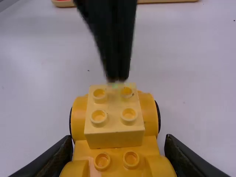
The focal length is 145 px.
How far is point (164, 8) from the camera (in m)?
0.319
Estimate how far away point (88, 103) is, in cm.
8.6
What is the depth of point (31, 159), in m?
0.105
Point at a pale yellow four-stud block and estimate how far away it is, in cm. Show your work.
Location: (114, 139)
Endpoints: (85, 117), (141, 113)
Size in pixels = sqrt((141 - 85)**2 + (117 - 113)**2) = 56 px
Real size ~ 3.1 cm
Depth = focal length * real size / size in pixels = 145 * 3.1 / 56 = 8.0 cm
